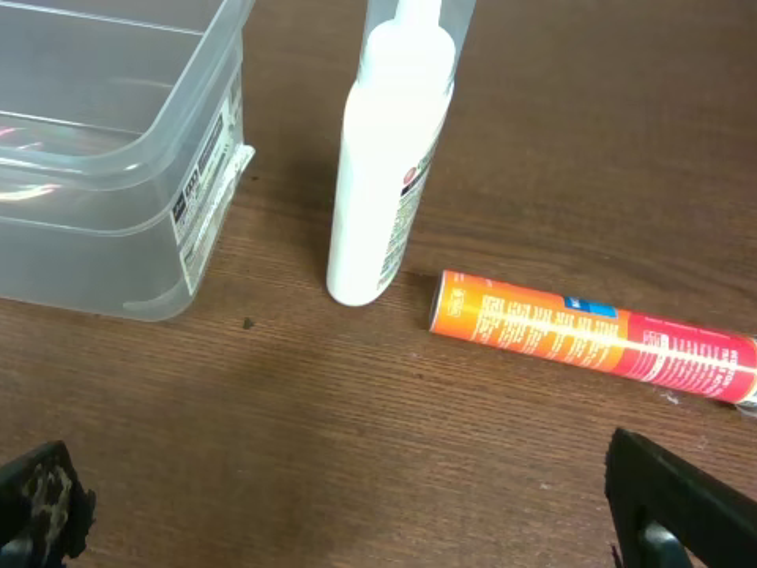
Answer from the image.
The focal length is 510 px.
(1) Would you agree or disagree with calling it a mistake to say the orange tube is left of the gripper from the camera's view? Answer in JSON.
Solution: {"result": "agree"}
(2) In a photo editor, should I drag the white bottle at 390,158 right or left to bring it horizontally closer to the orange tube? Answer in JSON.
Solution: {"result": "right"}
